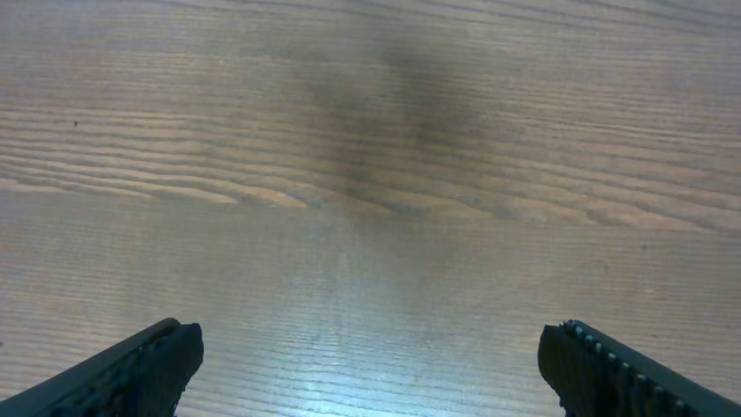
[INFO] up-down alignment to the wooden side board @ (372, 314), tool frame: 0.141 m down.
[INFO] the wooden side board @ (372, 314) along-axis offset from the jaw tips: 0.168 m.
